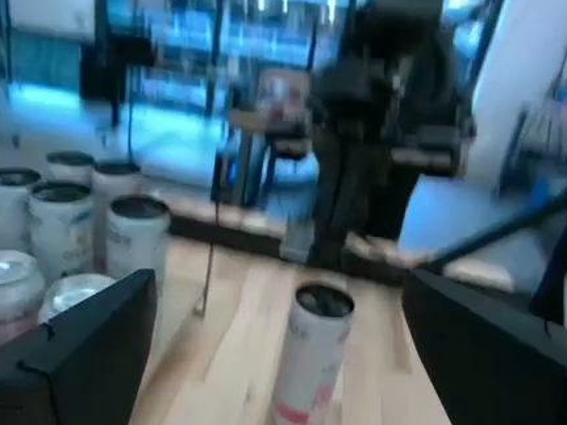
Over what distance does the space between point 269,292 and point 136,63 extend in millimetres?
3696

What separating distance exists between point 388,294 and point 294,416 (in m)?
0.374

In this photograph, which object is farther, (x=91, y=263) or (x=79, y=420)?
(x=91, y=263)

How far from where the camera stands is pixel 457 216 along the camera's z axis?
3.459m

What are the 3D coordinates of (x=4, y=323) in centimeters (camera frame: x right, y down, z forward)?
(-20.6, 8.2, 29.3)

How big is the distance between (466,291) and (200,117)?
13.242 ft

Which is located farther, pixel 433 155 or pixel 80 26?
pixel 80 26

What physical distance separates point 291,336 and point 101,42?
4083mm

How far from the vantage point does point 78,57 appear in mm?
3972

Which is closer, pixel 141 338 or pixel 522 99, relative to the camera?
pixel 141 338

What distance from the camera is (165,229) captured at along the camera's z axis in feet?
1.257

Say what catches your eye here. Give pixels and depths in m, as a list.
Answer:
- can (309,355): 0.376 m

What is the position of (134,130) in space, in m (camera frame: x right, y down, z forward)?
(-1.435, -0.785, 3.979)

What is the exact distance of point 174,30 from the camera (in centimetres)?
371.1

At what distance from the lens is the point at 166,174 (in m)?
3.547

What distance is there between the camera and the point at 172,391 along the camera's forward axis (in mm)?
450

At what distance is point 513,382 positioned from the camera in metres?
0.073

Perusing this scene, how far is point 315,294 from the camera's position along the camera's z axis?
0.388 m
